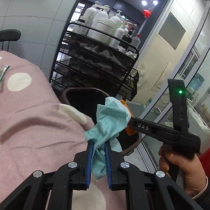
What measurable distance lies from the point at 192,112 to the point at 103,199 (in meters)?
1.119

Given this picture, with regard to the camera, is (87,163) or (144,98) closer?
(87,163)

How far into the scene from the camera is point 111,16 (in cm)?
62.2

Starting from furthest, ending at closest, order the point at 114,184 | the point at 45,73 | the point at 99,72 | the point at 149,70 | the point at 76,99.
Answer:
the point at 149,70, the point at 45,73, the point at 99,72, the point at 76,99, the point at 114,184

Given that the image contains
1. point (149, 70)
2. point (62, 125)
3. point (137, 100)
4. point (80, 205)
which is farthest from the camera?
point (137, 100)

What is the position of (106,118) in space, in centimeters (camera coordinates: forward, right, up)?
(13.5, 0.1, -1.5)

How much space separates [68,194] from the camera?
0.046 m

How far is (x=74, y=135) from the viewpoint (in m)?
0.178

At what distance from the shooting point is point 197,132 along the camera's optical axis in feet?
2.465

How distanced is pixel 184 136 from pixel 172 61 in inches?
79.04

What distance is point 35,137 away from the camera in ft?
0.462

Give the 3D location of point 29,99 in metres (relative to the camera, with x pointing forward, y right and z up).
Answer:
(0.195, -0.151, 0.013)

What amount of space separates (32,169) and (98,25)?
28.22 inches

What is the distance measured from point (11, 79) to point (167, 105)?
114.5 cm

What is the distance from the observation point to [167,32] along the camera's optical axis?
4.138 ft

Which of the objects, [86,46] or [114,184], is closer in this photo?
[114,184]

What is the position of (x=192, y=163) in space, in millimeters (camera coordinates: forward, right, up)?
(116, 130, -82)

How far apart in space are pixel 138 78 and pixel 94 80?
0.275 m

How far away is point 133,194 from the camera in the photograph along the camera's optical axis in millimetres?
47

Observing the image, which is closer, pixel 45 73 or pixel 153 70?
pixel 45 73

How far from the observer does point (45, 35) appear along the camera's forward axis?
91.7cm

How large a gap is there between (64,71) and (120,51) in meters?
0.404

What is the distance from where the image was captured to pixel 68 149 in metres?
0.151
